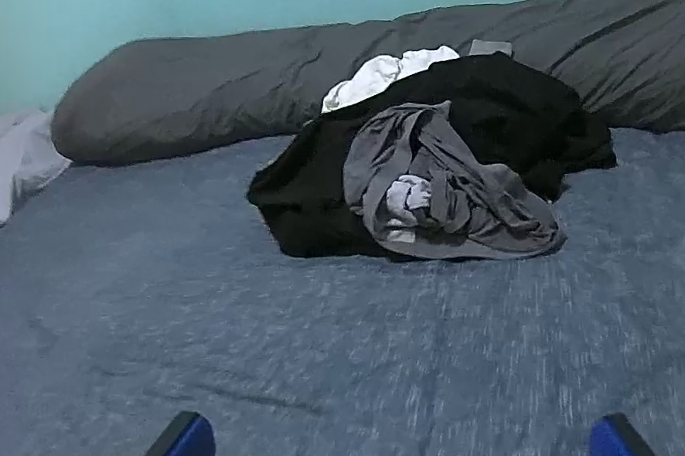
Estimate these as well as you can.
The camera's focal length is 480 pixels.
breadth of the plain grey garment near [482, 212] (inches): 6
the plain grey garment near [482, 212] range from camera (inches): 23
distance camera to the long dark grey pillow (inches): 27
